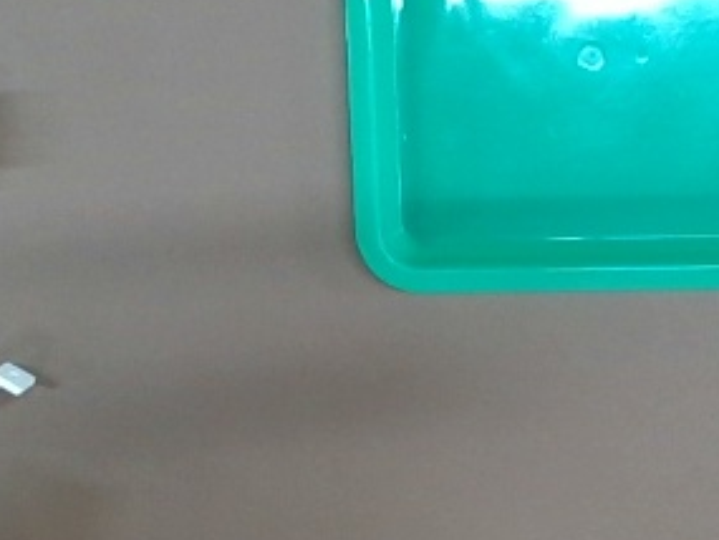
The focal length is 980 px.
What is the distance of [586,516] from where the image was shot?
60.3cm

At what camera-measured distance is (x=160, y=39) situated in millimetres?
585

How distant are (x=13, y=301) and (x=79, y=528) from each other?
15.3 cm

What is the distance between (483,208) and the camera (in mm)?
575

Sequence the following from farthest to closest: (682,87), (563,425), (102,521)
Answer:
(102,521) → (563,425) → (682,87)

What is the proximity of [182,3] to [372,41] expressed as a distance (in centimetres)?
11.5

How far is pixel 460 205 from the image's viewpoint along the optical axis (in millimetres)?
577

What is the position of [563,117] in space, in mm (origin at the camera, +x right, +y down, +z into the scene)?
(119, -89, 558)

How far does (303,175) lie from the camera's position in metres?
0.59

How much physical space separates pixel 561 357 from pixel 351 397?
0.13 metres

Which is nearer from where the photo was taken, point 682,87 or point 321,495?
point 682,87

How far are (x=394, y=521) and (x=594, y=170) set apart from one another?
254 millimetres

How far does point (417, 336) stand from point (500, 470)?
100 mm

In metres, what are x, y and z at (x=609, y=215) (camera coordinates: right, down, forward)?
(0.148, -0.032, 0.564)

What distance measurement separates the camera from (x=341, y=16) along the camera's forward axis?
22.30 inches

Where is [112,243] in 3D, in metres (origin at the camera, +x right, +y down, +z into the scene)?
(-0.147, -0.016, 0.613)

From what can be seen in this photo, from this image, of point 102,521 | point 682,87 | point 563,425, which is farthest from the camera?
point 102,521

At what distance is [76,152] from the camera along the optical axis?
60.6cm

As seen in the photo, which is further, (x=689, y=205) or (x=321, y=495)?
(x=321, y=495)

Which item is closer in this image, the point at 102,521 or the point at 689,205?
the point at 689,205

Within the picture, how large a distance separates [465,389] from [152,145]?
238 mm

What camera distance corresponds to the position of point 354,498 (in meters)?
0.62

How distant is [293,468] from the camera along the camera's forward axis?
2.049ft
